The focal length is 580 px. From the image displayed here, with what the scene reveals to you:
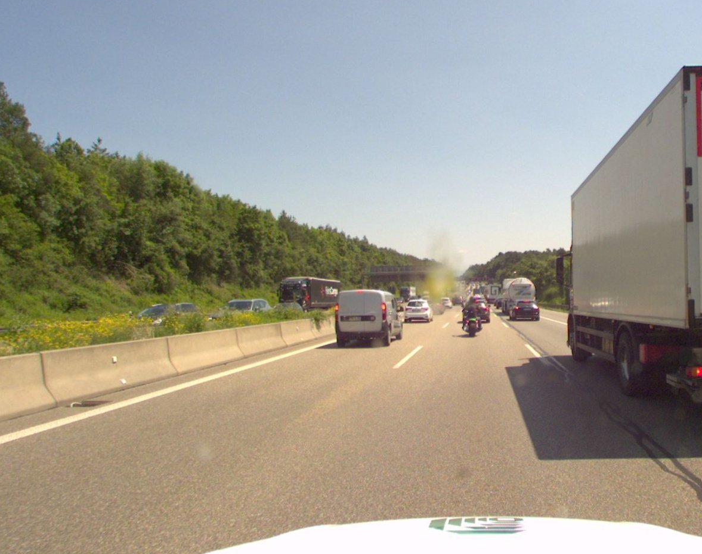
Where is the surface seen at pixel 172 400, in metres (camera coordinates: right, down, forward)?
(-2.66, 1.93, 9.79)

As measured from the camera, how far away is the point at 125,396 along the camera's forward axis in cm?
1058

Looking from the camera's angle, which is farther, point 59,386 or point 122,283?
point 122,283

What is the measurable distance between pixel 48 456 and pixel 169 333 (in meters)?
8.52

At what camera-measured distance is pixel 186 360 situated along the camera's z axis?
13.7 m

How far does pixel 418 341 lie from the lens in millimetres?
21044

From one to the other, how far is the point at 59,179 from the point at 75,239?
5400mm

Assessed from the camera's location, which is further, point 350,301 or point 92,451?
point 350,301

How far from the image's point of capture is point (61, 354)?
1018 cm

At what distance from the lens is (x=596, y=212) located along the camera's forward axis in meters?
10.0

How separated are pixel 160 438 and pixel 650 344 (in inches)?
249

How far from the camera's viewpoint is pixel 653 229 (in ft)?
21.5

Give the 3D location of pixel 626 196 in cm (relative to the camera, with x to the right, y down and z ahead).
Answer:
(407, -118, 792)

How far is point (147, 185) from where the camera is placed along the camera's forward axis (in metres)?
73.6

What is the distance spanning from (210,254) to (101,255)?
1598cm

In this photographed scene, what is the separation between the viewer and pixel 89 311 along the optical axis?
5123 centimetres

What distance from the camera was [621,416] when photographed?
669 centimetres

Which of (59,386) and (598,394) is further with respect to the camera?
(59,386)

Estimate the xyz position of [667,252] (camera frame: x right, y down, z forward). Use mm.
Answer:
(3656, -290, 6086)

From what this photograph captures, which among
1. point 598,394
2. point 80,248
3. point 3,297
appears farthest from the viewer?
point 80,248

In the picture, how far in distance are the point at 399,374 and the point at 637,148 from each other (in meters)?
6.49

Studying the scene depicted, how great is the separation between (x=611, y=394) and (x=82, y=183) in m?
65.2

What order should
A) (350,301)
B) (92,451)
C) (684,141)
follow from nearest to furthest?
(684,141)
(92,451)
(350,301)
